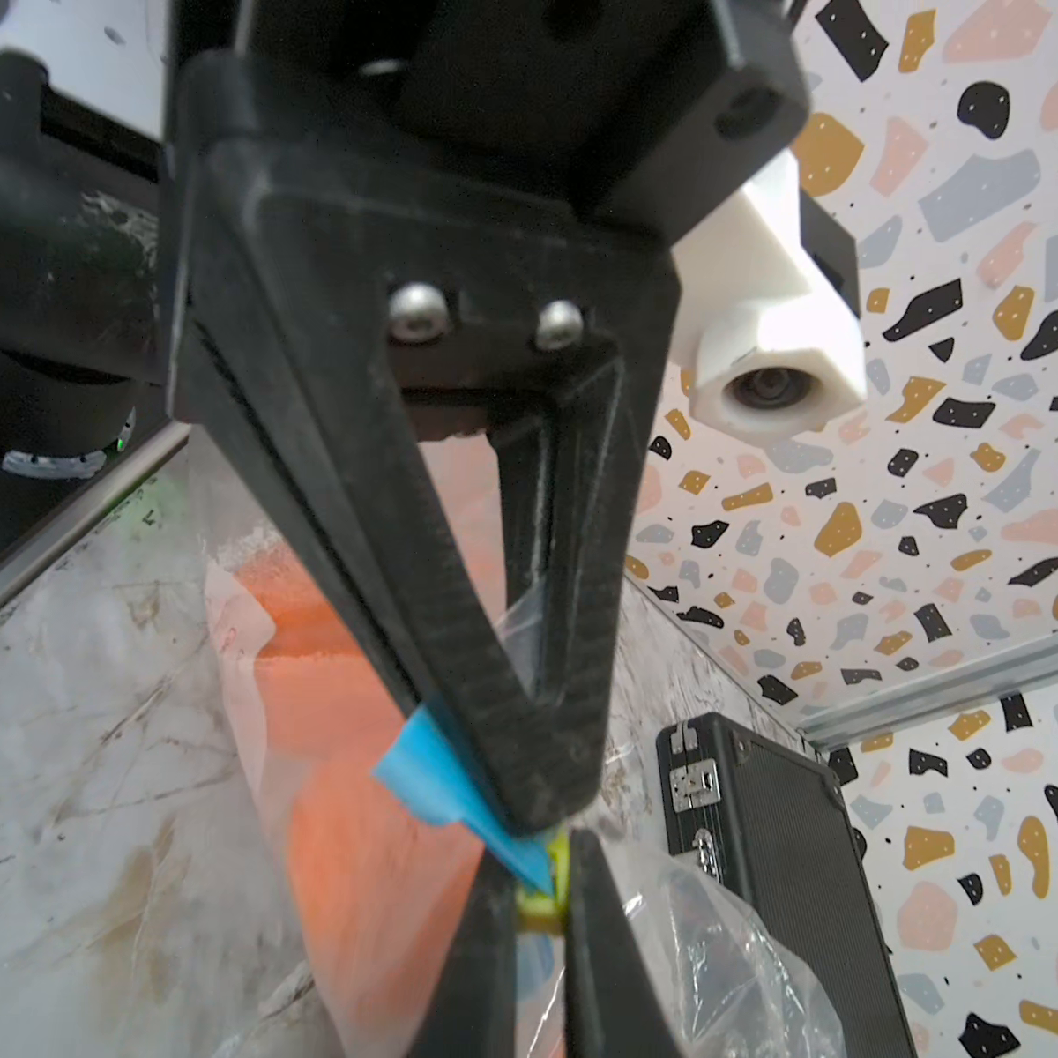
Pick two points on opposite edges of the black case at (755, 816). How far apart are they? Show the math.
Actual size ≈ 24.8 cm
Edges: (674, 724), (892, 971)
Size in the image = √((892 - 674)² + (971 - 724)²) = 329 px
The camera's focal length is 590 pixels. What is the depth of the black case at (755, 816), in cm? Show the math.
Depth = focal length × actual size / size in the image = 590 × 24.8 / 329 = 44.5 cm
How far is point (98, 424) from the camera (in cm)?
25.0
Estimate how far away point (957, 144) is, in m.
0.412
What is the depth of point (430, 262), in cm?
7.5
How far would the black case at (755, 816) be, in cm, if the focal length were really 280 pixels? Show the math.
Depth = focal length × actual size / size in the image = 280 × 24.8 / 329 = 21.1 cm
